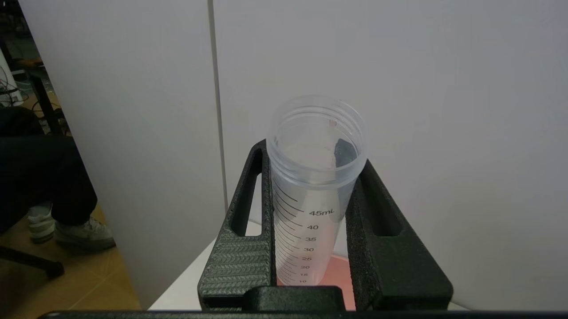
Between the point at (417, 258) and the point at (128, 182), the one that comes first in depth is the point at (417, 258).
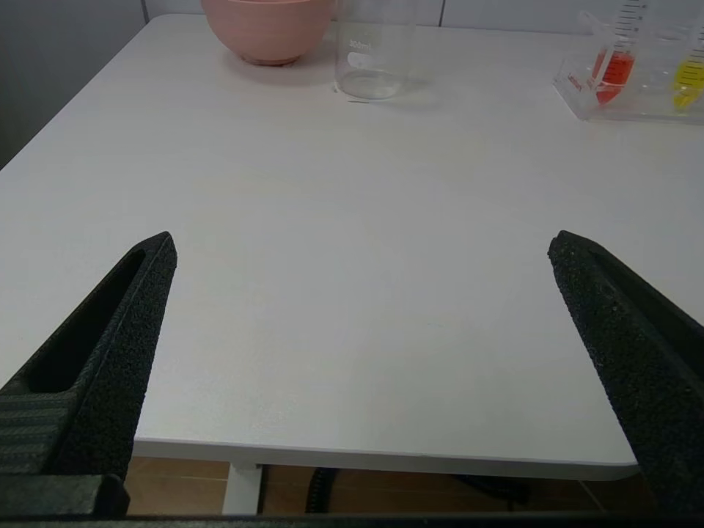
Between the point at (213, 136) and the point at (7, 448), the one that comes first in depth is the point at (7, 448).
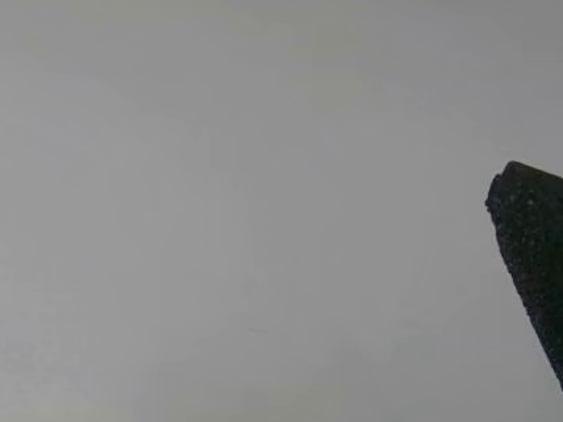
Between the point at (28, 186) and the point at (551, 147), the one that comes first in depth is the point at (28, 186).
